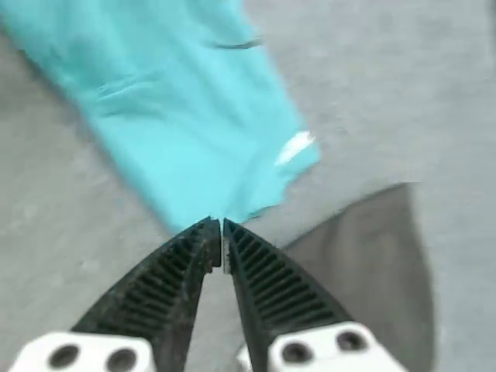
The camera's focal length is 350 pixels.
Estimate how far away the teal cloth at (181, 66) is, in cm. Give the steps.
True size ≈ 14.3 cm
Edges: (95, 137), (243, 17)
Size in pixels = √((243 − 95)² + (137 − 17)²) = 191 px
Distance = focal length × true size / size in pixels = 350 × 14.3 / 191 = 26.2 cm
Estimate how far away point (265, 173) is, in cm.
29.4
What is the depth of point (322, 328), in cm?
7.9
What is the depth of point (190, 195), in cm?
27.4
